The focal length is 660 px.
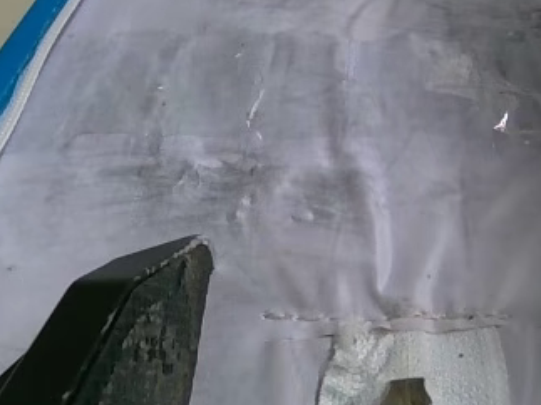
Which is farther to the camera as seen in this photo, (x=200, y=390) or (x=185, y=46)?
(x=185, y=46)

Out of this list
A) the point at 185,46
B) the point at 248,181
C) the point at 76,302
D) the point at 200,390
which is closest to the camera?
the point at 76,302

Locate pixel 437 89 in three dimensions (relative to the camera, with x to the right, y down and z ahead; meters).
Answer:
(0.034, -0.023, 0.128)

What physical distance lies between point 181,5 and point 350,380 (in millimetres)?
109

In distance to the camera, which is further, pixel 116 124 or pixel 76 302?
pixel 116 124

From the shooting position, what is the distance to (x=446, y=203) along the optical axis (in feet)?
0.357

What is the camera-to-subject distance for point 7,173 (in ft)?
0.440

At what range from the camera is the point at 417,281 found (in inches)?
3.93

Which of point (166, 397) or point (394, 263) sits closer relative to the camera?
point (166, 397)

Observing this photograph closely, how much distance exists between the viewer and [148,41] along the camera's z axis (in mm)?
157

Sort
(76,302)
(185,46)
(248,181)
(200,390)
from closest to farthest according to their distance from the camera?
(76,302) → (200,390) → (248,181) → (185,46)

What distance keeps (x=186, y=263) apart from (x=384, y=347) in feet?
0.099

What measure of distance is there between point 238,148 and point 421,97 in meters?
0.037

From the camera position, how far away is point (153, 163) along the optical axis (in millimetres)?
128

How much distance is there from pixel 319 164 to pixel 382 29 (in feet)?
0.146

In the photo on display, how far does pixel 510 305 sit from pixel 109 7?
0.126 m

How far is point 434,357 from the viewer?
91 mm

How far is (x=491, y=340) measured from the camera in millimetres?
92

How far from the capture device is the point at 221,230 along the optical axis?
0.115 meters

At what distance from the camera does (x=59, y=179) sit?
130 millimetres

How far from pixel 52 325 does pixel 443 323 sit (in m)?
0.053

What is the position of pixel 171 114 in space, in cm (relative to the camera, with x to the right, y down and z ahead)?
(-1.9, -1.8, 13.7)

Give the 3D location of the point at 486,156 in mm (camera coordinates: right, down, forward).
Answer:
(39, -8, 114)
